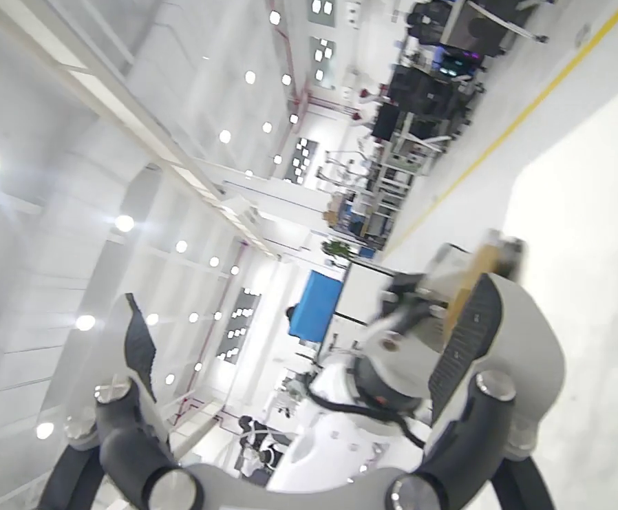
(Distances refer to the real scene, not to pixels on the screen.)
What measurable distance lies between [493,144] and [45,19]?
3.683m

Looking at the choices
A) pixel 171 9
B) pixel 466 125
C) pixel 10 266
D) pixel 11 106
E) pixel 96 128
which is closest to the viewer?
pixel 11 106

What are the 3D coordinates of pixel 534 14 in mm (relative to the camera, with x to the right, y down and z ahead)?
(2074, -2211, 3105)

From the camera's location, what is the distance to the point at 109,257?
4087mm

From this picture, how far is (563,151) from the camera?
46.1 centimetres

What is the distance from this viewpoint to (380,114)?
16.620 ft

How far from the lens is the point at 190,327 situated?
6.351 m

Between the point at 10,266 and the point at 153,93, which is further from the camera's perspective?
the point at 153,93

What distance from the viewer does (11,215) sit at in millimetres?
2701

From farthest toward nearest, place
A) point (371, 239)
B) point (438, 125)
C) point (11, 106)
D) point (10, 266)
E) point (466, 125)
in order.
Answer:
1. point (371, 239)
2. point (438, 125)
3. point (466, 125)
4. point (10, 266)
5. point (11, 106)

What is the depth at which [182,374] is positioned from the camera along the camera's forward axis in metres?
6.525

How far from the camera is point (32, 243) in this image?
2.938m

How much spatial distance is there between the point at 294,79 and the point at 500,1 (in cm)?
524.6

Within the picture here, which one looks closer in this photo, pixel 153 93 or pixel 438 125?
pixel 153 93

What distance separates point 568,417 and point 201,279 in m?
6.678

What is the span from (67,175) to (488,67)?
16.439ft

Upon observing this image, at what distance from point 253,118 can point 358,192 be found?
2527 mm

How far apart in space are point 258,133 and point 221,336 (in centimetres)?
429.8

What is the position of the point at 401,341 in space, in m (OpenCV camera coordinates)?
(0.060, 0.054, 0.210)

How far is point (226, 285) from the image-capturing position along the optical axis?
274.84 inches

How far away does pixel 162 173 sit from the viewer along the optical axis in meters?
4.488

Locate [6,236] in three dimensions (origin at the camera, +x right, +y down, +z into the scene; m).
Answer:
(-2.744, -0.187, 2.706)
